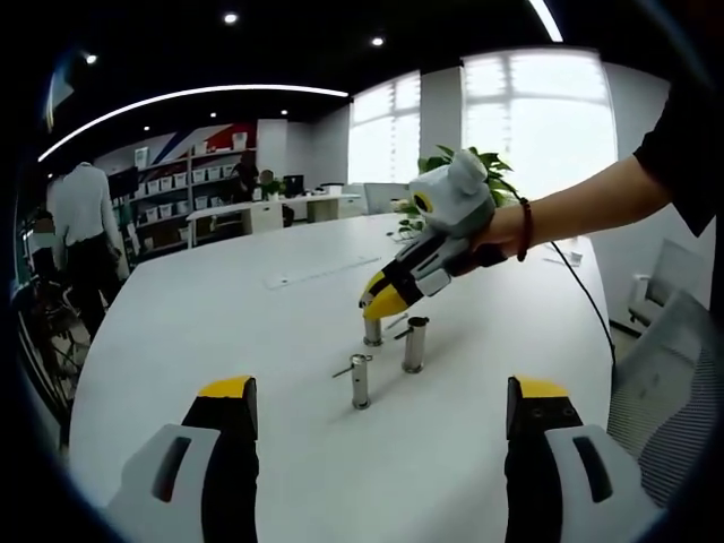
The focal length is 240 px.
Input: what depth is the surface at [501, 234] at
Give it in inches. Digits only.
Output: 9.0
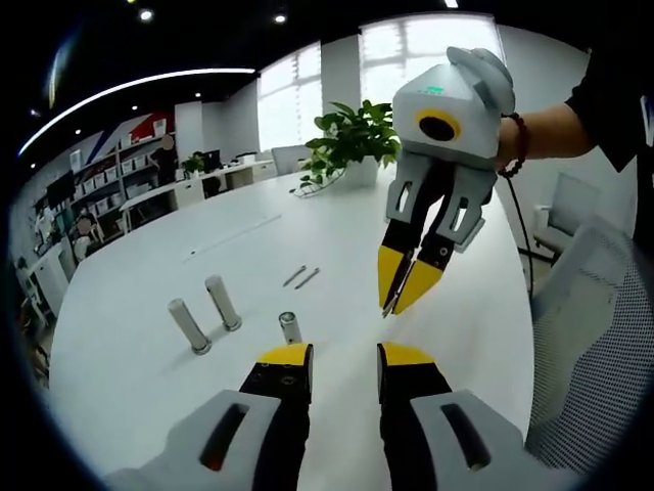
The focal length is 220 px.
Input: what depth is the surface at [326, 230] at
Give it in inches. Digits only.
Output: 18.2
